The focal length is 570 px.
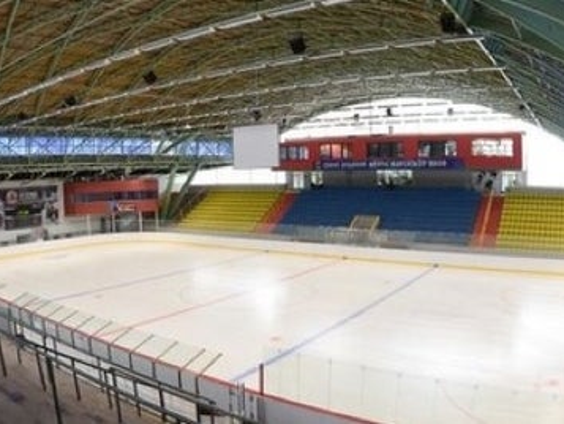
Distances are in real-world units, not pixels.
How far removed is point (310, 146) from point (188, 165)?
40.6 ft

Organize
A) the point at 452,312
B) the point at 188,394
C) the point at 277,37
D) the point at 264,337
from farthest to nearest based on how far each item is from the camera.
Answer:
the point at 277,37
the point at 452,312
the point at 264,337
the point at 188,394

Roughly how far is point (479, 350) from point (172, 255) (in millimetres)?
19547

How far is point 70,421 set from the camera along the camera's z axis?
626 cm

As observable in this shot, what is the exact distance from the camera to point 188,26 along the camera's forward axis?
19769mm

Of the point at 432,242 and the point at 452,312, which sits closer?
the point at 452,312

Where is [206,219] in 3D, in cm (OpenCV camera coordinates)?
(-538, 50, 4039)

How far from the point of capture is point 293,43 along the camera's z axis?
58.8 ft

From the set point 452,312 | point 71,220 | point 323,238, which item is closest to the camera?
point 452,312

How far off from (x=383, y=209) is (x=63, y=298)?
66.0ft

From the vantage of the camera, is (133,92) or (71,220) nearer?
(133,92)

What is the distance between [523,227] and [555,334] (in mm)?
15489

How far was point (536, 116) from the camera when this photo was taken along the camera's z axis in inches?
1233

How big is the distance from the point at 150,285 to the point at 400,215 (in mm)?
16478

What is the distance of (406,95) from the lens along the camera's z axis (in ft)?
132

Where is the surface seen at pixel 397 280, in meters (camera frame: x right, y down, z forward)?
(4.66, 2.78, 23.36)

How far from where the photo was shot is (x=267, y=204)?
3927cm

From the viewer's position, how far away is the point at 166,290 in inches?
851

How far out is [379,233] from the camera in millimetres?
28128

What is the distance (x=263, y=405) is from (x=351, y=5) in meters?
13.4

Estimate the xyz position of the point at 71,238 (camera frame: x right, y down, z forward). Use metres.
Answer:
(-12.59, 1.56, 33.94)

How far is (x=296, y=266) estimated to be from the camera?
26798 mm

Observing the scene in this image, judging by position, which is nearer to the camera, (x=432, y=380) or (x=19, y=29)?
(x=432, y=380)
